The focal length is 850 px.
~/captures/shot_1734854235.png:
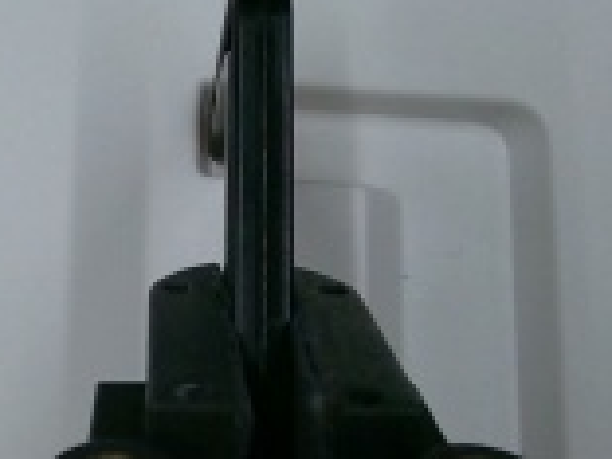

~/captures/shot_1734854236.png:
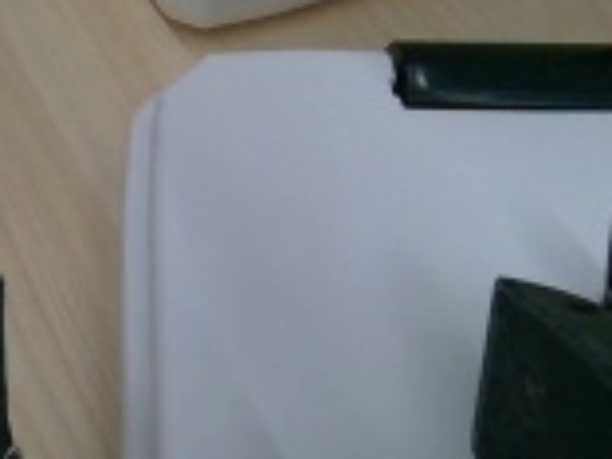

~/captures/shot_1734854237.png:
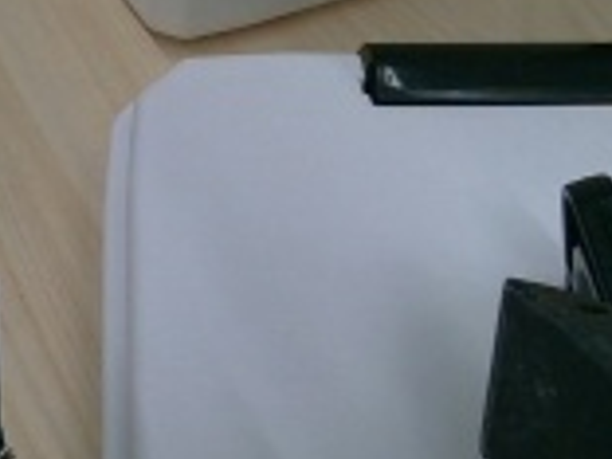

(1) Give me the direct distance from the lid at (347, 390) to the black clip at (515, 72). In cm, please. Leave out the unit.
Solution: 8.4
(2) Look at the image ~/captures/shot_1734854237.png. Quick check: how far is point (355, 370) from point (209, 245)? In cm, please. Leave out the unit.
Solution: 3.5
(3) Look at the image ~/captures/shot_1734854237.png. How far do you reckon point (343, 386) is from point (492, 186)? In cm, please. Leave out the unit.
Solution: 5.5
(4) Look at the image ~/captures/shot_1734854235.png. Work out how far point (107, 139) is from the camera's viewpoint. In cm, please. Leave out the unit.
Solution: 13.4
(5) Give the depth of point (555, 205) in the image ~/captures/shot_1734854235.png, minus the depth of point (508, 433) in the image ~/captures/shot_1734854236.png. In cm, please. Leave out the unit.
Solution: 6.0
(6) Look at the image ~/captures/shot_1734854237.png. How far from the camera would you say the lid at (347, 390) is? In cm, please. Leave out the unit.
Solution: 14.9
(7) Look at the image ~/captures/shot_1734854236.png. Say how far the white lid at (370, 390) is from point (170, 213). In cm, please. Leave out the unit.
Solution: 4.8
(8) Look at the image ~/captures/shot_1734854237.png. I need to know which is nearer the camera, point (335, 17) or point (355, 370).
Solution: point (355, 370)
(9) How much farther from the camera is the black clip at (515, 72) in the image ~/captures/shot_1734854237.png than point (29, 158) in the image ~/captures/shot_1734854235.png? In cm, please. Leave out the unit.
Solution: 6.5
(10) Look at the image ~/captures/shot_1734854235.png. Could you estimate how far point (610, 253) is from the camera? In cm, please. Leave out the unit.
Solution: 16.0
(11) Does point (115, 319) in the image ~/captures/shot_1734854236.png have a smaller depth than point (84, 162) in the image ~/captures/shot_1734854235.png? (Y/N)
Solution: N
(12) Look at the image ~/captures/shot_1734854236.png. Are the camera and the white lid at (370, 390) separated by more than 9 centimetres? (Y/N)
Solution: Y
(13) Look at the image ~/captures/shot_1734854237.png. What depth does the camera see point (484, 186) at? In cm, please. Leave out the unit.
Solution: 17.8
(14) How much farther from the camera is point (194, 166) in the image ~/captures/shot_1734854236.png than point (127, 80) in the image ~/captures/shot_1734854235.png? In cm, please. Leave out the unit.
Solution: 2.5
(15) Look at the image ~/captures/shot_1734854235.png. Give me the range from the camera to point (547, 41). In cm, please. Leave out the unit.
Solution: 16.8
